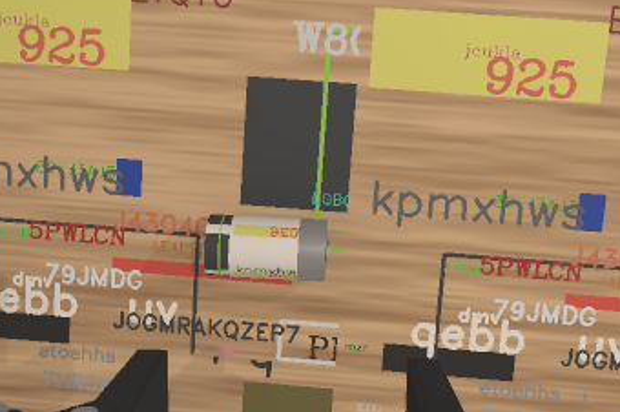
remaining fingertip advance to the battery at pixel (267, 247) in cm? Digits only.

14.8

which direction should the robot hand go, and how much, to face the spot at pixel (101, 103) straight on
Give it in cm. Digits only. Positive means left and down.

(9.3, -4.5)

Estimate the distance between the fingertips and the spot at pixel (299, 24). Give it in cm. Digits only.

19.4

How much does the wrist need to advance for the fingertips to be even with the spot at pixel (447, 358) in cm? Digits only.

17.0

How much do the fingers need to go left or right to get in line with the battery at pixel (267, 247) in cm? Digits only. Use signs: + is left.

1.8

